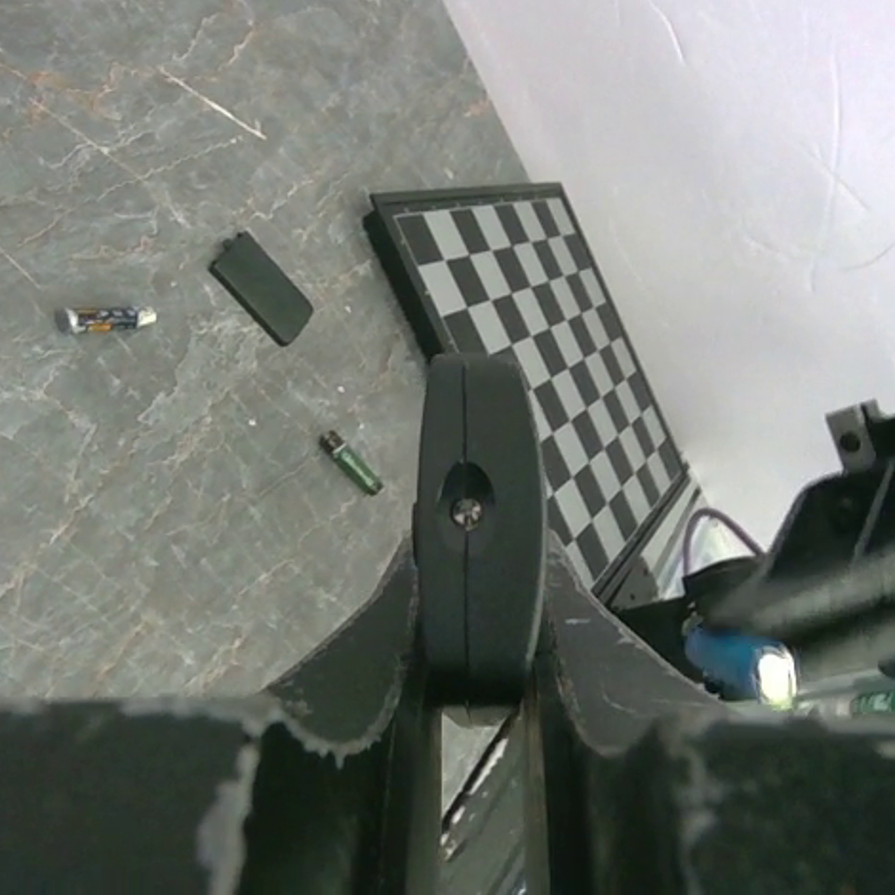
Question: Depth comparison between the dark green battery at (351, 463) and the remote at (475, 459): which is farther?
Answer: the dark green battery

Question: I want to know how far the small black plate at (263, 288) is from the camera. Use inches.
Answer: 17.1 in

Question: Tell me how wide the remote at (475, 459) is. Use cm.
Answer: 1.4 cm

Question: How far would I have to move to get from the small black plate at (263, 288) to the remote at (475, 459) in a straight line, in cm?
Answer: 37.8 cm

